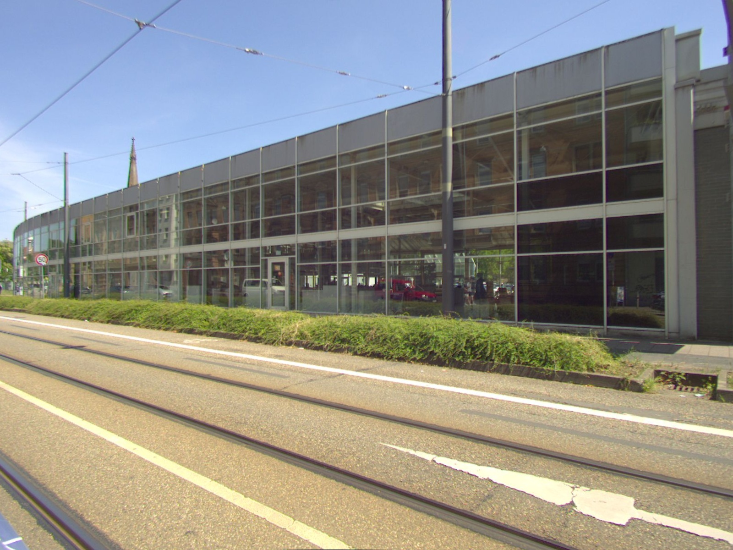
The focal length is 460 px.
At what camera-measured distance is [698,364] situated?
7.84 m

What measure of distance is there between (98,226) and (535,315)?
28.2 m

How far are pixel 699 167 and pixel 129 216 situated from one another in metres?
26.8

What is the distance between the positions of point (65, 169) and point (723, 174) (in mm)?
36871

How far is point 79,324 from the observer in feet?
57.2

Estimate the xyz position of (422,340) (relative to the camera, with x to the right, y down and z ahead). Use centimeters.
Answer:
(106, 122, 889)

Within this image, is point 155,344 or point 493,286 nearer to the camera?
point 155,344

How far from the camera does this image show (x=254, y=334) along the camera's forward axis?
471 inches

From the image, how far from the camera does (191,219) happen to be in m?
28.6

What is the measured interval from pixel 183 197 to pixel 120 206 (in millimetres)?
5541

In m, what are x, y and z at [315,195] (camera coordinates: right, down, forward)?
(-2.86, -4.37, 25.51)

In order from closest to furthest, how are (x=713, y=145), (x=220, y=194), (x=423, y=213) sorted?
(x=713, y=145)
(x=220, y=194)
(x=423, y=213)

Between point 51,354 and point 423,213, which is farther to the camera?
point 423,213

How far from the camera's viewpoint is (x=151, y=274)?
85.2 ft

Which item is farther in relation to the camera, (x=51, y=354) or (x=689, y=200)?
(x=689, y=200)

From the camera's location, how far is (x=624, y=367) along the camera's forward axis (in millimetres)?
7560

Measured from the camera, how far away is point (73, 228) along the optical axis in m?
31.7

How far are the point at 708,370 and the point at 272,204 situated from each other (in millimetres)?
22366

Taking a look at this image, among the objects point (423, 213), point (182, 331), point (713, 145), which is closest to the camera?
point (713, 145)

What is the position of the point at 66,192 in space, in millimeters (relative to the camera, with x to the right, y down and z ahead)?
(-21717, -5816, 31747)

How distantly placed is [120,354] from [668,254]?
12.4m

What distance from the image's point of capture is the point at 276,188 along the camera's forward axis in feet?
75.8

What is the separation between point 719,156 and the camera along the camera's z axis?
10.5 metres
